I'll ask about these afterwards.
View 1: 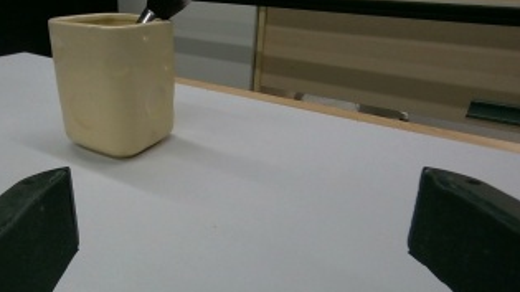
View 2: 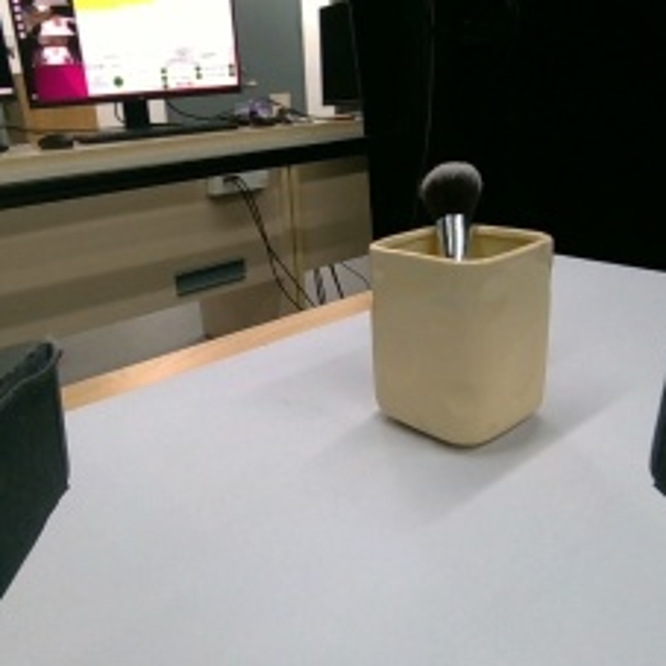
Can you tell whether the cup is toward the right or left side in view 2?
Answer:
Right.
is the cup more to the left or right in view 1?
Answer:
Left.
